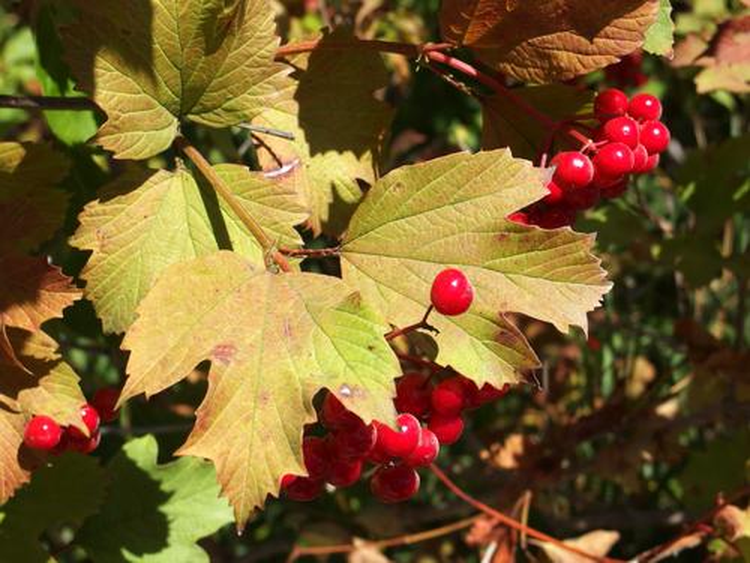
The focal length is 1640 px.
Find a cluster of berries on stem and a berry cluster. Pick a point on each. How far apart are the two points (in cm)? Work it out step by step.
Cluster of berries on stem: at (602, 159), depth ≈ 32.3 cm
Berry cluster: at (410, 431), depth ≈ 31.2 cm
Gap across the image ≈ 6.5 cm
Depth gap = 32.3 - 31.2 = 1.1 cm
Straight-line distance = √(gap across the image² + depth gap²) = √(6.5² + 1.1²) = 6.6 cm
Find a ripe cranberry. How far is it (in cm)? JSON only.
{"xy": [395, 484], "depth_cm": 33.5}
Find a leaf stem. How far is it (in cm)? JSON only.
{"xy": [233, 201], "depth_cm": 32.5}
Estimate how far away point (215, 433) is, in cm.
30.3
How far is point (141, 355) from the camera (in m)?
0.300
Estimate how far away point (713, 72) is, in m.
0.439
